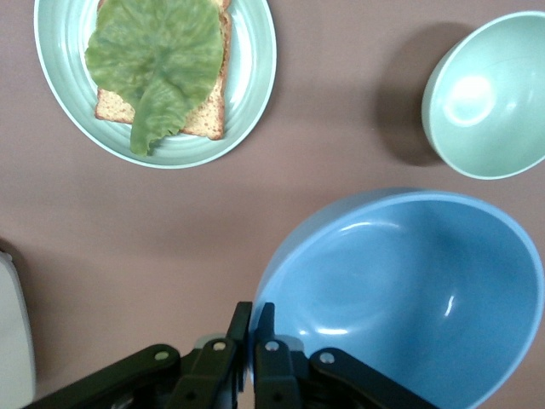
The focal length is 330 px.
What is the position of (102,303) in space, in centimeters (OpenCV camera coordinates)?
(-20.9, 11.6, 39.6)

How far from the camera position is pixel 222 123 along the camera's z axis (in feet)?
0.996

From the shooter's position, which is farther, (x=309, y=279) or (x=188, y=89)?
(x=188, y=89)

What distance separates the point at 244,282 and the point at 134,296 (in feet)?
0.442

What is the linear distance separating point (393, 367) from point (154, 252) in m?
0.281

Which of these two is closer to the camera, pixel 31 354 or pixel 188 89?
pixel 188 89

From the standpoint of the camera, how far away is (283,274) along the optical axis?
130mm

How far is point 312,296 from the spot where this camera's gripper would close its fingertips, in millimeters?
42

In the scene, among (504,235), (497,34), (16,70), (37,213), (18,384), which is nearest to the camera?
(504,235)

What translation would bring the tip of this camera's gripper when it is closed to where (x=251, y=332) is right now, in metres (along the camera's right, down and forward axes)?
(0.000, -0.010, -0.026)

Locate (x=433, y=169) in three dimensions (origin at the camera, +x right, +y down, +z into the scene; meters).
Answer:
(0.170, -0.042, 0.353)

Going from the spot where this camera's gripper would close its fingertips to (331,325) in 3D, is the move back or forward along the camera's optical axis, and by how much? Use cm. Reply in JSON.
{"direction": "forward", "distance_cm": 3.1}

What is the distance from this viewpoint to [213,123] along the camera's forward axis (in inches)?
11.85

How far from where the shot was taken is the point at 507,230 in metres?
0.134

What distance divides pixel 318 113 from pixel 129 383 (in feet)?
0.937

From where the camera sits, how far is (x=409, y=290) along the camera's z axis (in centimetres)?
18.9

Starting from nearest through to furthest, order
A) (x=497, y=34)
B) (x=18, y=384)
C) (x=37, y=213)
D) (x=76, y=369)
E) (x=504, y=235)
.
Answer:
(x=504, y=235) → (x=497, y=34) → (x=37, y=213) → (x=18, y=384) → (x=76, y=369)

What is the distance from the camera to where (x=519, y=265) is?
0.467 ft

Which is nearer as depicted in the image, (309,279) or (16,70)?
(309,279)

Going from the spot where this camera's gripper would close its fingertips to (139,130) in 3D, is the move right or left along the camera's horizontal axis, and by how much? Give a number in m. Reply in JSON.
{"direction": "left", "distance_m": 0.111}

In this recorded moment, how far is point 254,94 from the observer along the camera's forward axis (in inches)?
11.91

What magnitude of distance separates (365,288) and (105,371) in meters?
0.139

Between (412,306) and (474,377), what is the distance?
1.71 inches

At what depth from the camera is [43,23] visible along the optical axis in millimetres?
271

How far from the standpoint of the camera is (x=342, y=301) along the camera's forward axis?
0.634 feet

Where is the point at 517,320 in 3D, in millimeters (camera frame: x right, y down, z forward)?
(111, 52, 150)

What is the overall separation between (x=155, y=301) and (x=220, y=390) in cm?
34.0
